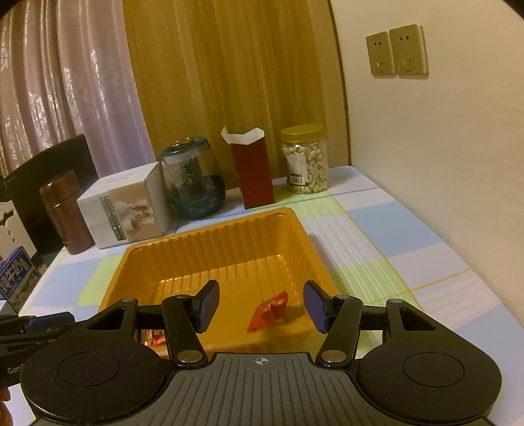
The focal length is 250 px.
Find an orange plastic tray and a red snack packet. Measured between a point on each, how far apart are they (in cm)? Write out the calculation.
Orange plastic tray: at (257, 256), depth ≈ 37.5 cm
Red snack packet: at (266, 315), depth ≈ 24.3 cm
Gap in the image plane ≈ 4.7 cm
Depth gap = 37.5 − 24.3 = 13.2 cm
Straight-line distance = √(gap in the image plane² + depth gap²) = √(4.7² + 13.2²) = 14.0 cm
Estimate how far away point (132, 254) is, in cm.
34.8
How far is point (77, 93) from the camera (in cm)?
104.7
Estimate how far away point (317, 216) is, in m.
0.455
